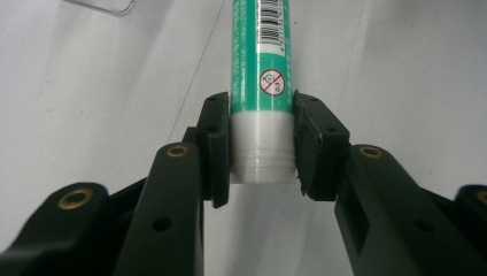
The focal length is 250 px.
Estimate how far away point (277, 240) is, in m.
0.13
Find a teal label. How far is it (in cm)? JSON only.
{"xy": [261, 43], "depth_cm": 8.6}
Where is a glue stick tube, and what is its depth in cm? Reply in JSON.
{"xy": [261, 107], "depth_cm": 8.2}
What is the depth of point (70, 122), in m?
0.16
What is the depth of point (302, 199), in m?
0.14
